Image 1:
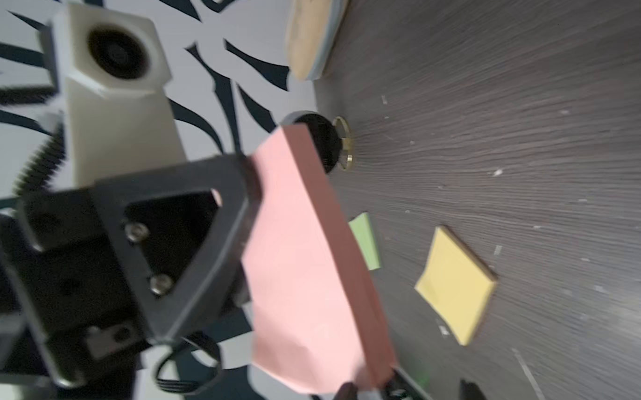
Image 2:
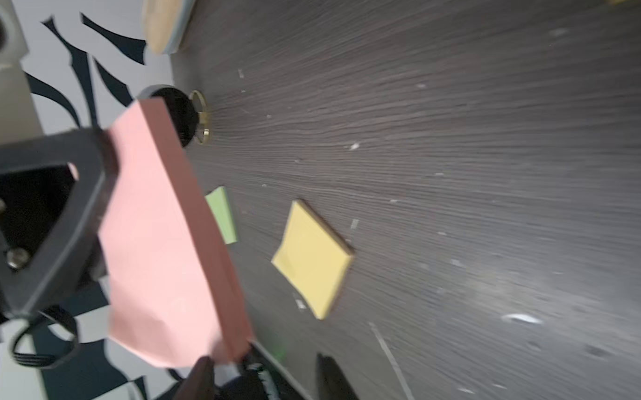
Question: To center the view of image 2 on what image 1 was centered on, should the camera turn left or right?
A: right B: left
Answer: B

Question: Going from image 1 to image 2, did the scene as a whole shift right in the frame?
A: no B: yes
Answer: A

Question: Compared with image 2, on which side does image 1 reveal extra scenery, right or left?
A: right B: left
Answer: B

